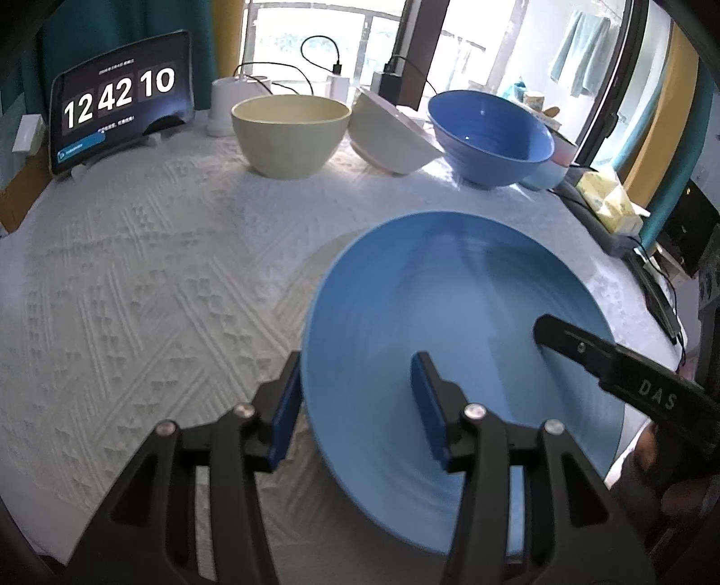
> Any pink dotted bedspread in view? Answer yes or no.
no
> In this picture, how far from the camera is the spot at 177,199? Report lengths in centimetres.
20.3
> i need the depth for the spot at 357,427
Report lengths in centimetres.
10.5
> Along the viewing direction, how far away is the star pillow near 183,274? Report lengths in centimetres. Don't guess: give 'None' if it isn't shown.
None
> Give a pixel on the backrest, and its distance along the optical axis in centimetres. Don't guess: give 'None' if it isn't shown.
None
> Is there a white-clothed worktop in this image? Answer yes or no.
yes
